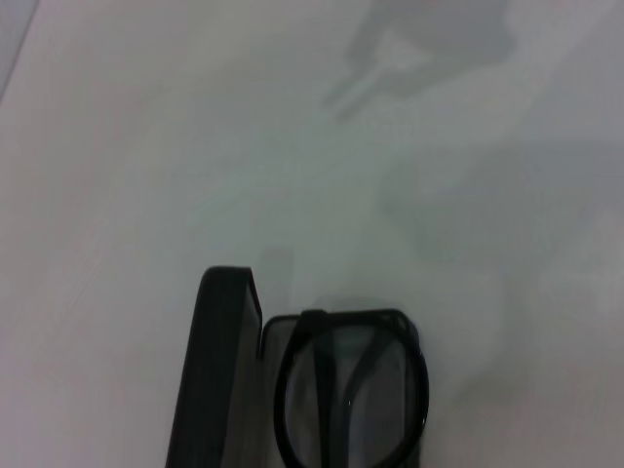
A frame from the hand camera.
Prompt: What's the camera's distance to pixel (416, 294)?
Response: Approximately 242mm.

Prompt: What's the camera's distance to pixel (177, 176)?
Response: Approximately 333mm.

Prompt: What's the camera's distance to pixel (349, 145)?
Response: Approximately 289mm.

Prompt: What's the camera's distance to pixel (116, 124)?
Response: Approximately 377mm.

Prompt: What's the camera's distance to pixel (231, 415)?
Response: Approximately 182mm.

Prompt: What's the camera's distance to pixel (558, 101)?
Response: Approximately 250mm.

